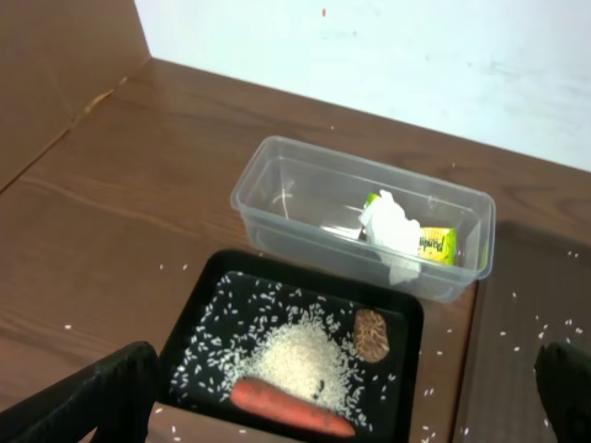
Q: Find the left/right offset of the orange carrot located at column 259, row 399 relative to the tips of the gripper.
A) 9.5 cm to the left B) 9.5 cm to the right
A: A)
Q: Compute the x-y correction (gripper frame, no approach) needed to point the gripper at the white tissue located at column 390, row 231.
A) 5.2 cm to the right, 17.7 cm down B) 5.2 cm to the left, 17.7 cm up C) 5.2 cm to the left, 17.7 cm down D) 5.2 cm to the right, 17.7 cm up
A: A)
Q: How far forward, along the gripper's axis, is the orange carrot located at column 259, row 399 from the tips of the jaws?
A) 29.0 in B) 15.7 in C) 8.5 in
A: C)
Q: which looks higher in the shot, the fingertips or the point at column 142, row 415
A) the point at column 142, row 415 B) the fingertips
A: B)
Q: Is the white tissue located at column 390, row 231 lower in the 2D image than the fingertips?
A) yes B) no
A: B)
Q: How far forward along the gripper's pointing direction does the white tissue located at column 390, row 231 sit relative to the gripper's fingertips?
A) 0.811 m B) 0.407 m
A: B)
